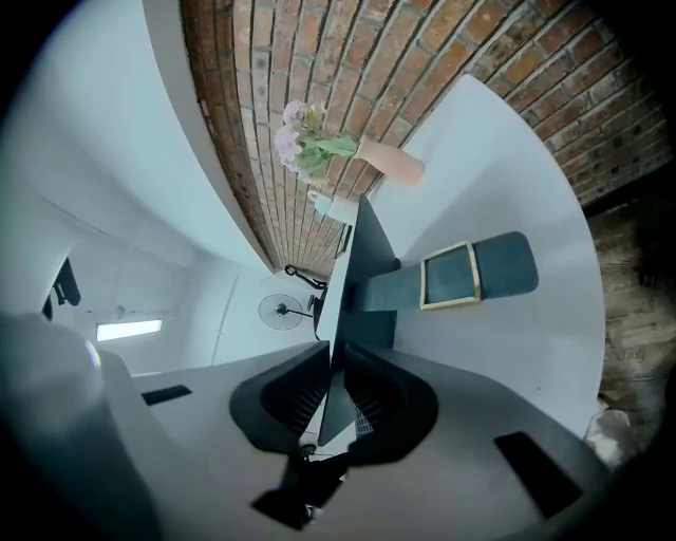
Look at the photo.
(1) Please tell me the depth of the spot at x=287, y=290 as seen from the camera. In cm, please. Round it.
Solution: 303 cm
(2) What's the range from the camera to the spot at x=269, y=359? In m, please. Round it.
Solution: 0.07 m
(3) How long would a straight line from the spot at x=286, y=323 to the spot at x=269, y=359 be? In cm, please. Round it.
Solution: 295 cm
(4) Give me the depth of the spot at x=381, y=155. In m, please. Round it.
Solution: 0.25 m
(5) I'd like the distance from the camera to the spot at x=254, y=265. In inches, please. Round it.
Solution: 100 in
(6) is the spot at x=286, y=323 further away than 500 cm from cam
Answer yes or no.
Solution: no
